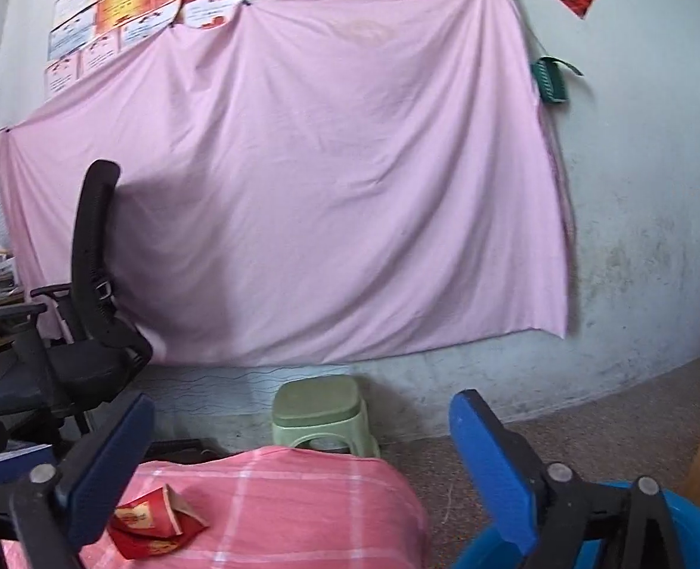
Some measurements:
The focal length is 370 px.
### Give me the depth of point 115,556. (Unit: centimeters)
The depth is 18.8 cm.

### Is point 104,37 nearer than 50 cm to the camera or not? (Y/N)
N

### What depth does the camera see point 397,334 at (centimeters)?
Roughly 99.9 cm from the viewpoint.

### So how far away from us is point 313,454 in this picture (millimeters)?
Close to 339 mm.

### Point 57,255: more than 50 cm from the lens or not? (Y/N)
Y

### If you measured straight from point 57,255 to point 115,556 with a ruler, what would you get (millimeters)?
I'd say 1180 mm.

